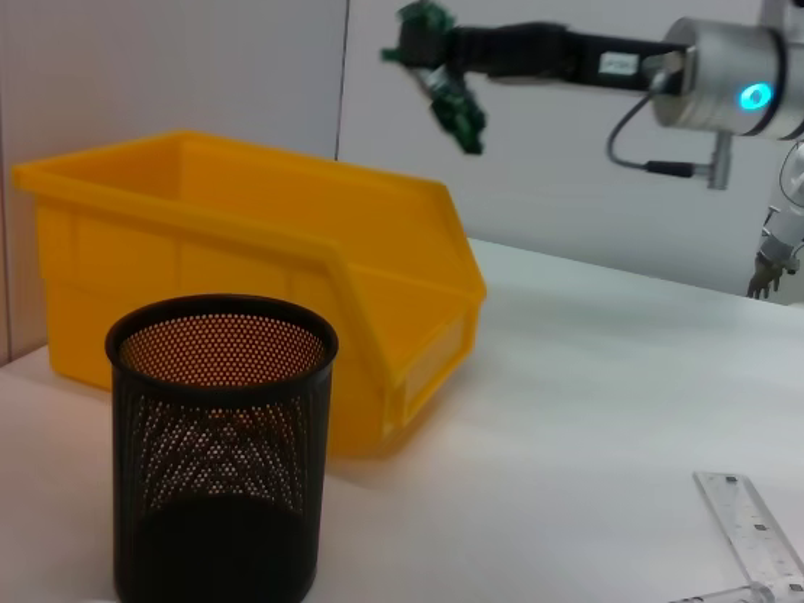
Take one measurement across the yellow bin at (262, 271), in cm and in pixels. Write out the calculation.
True size: about 23.9 cm
Edge pixels: (38, 250), (474, 338)
Apparent size = sqrt((474 - 38)^2 + (338 - 250)^2) = 445 px
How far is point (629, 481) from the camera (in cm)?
45.9
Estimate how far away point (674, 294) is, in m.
0.741
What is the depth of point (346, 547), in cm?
38.5
